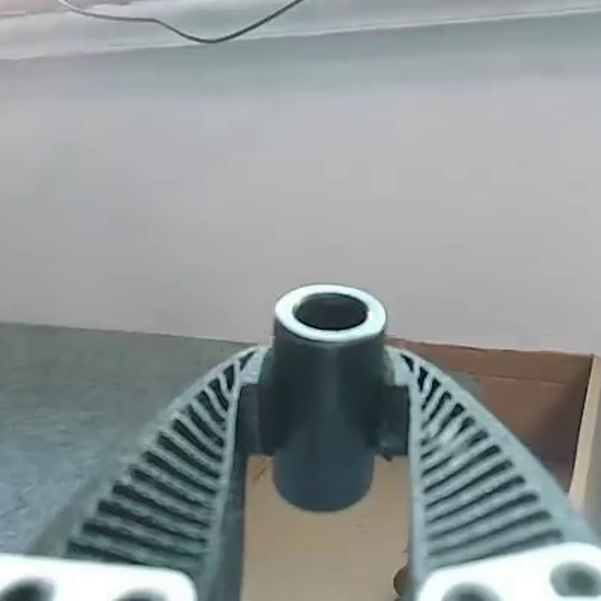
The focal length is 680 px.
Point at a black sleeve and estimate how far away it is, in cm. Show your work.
Pixel: (326, 389)
Edge pixels: (300, 507), (344, 286)
Span in the image = √((344 - 300)² + (507 - 286)²) = 225 px
Actual span ≈ 3.9 cm
Depth = focal length · actual span / span in the image = 680 · 3.9 / 225 = 11.8 cm
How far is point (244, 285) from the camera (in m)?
0.547
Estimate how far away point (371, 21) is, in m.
0.407
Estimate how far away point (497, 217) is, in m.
0.458
